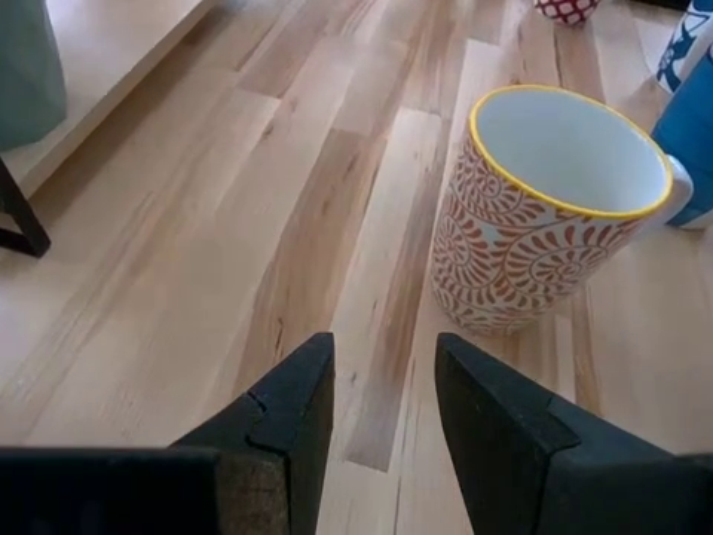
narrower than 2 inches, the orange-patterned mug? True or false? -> false
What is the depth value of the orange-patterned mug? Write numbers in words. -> nine inches
